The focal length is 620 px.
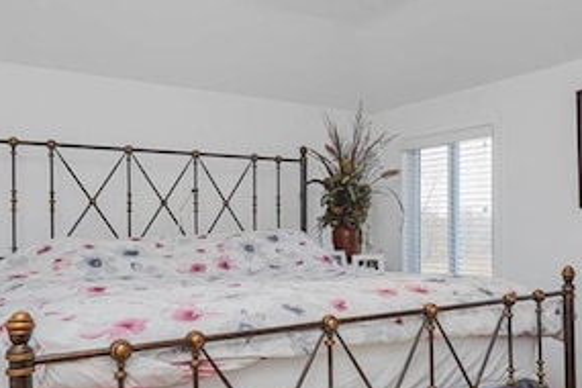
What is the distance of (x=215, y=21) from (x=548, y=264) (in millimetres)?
2564

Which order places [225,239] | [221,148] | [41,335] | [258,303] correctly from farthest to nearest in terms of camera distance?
[221,148] → [225,239] → [258,303] → [41,335]

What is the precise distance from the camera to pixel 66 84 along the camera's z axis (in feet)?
12.8

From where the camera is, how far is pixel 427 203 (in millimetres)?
4710

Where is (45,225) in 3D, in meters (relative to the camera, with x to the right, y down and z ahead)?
(-1.42, 0.20, 3.82)

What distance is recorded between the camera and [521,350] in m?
2.60

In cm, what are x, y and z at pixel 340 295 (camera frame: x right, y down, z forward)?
(18, 36, 216)

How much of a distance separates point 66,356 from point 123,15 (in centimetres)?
260

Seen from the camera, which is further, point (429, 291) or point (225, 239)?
point (225, 239)

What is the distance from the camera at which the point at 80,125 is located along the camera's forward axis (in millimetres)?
3953

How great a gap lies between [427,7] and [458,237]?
5.38 ft

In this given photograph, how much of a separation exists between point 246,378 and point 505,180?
2.75 metres

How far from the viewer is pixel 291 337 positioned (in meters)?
1.94

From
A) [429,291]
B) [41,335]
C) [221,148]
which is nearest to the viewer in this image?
[41,335]

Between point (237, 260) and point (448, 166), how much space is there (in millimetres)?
1849

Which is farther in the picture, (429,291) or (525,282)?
(525,282)

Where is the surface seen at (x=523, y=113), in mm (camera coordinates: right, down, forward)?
(1521, -519, 3925)

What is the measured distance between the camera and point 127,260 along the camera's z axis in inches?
131

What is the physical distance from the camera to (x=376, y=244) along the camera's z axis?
5.07 m

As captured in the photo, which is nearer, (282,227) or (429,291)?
(429,291)

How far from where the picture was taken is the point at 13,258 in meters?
3.23

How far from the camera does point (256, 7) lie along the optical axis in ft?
13.0

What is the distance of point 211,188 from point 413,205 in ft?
5.20
